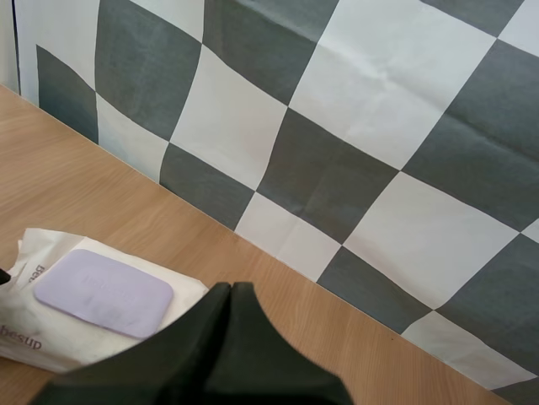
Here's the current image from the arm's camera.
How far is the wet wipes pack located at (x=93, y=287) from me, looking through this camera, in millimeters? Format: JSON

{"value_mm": 301}

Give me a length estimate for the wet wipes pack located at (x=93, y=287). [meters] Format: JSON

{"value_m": 0.11}

